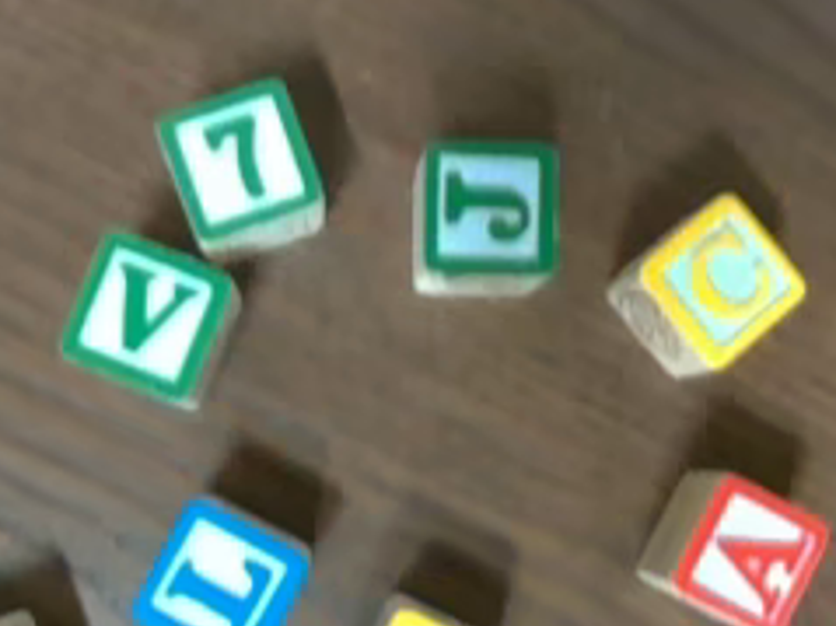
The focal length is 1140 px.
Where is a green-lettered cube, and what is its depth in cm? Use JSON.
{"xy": [487, 180], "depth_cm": 25.4}
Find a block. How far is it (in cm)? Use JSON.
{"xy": [704, 292], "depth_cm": 25.8}
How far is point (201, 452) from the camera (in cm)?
28.0
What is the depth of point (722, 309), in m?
0.258
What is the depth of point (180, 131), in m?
0.249
